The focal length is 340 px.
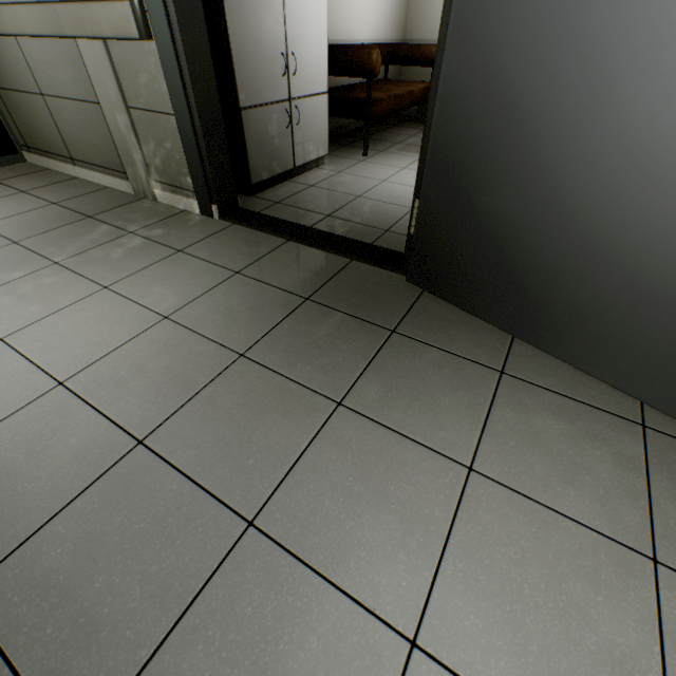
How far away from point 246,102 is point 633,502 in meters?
3.10

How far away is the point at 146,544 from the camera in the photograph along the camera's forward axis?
3.07 feet

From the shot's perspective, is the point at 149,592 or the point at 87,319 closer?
the point at 149,592

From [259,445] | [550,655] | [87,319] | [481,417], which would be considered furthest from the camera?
[87,319]

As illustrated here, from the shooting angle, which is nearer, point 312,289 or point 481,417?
point 481,417

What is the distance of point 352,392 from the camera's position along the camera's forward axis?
1.34 metres

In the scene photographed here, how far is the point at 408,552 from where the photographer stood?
3.04 ft

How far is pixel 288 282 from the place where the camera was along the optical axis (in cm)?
192

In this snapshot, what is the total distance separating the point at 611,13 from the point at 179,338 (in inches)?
72.0

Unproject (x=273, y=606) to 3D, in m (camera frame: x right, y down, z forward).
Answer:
(-0.16, 0.67, 0.84)

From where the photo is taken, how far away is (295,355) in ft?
4.89

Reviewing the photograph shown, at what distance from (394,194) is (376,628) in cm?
297

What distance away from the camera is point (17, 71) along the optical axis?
9.26ft

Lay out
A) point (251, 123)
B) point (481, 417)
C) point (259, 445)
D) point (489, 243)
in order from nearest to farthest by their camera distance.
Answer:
point (259, 445) → point (481, 417) → point (489, 243) → point (251, 123)

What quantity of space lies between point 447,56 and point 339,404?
1.35 m

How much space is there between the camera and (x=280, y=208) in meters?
2.73

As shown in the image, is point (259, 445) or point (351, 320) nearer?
point (259, 445)

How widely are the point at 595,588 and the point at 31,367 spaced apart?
6.87 feet

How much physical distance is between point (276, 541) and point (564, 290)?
134 cm

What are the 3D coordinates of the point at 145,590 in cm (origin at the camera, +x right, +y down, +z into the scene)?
(-49, 64, 86)

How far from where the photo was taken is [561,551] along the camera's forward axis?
36.8 inches

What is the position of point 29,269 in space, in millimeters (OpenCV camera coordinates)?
(-1820, -401, 1991)

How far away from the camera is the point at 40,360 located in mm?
1447
